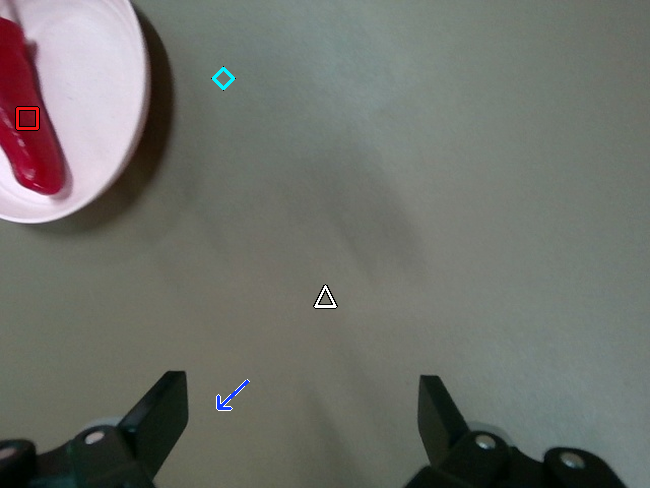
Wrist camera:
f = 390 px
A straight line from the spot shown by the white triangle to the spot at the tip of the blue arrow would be 0.11 metres long.
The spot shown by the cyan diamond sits 0.27 metres from the camera.
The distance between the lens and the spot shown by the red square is 0.28 metres.
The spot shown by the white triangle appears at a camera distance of 0.26 metres.
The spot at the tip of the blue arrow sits 0.28 metres from the camera.
